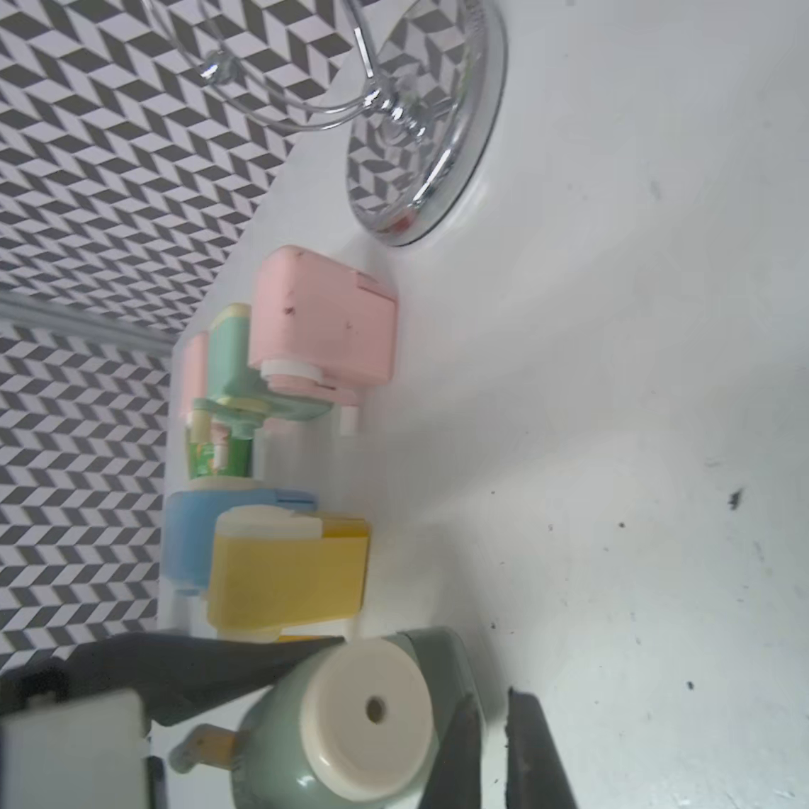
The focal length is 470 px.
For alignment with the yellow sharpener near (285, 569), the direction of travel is left.
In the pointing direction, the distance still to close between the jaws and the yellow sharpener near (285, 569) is 14.6 cm.
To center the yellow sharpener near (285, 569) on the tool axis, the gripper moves 10.0 cm left and 9.6 cm down.
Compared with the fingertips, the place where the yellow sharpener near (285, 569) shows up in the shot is higher.
